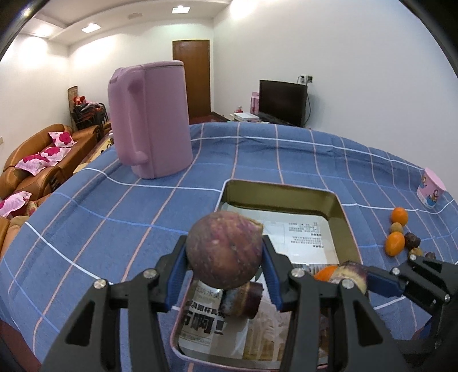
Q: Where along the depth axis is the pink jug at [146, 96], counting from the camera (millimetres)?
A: 227 millimetres.
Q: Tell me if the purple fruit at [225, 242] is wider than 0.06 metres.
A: No.
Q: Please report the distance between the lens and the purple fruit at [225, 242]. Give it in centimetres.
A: Around 8.8 centimetres.
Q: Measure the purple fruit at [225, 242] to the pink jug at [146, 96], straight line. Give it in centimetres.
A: ~26.0 centimetres
